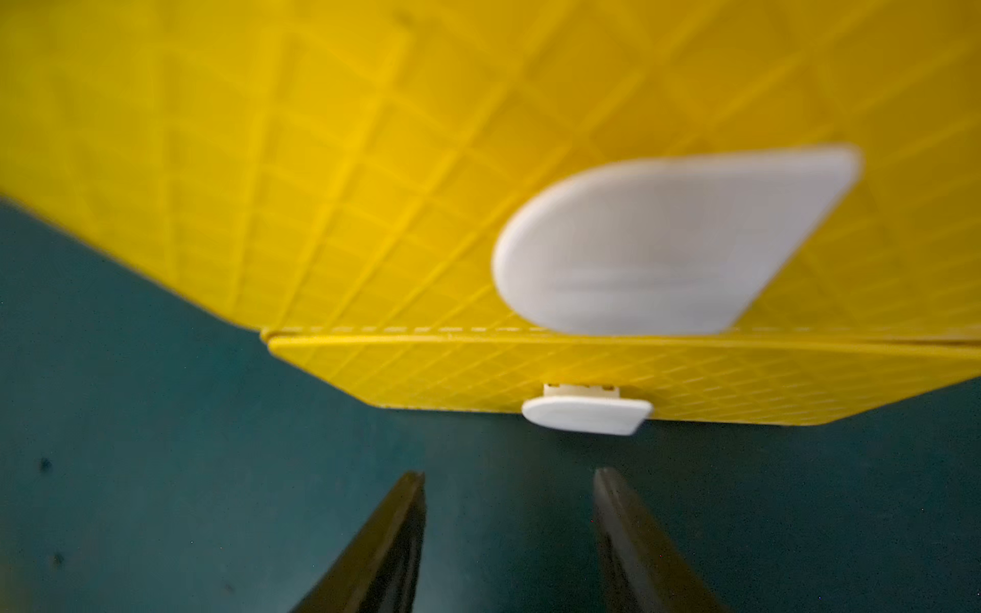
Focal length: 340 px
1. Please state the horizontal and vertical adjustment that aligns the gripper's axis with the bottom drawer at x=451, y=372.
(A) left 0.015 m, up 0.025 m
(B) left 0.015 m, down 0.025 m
(A) left 0.015 m, up 0.025 m
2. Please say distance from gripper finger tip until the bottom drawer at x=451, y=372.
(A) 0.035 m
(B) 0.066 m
(A) 0.035 m
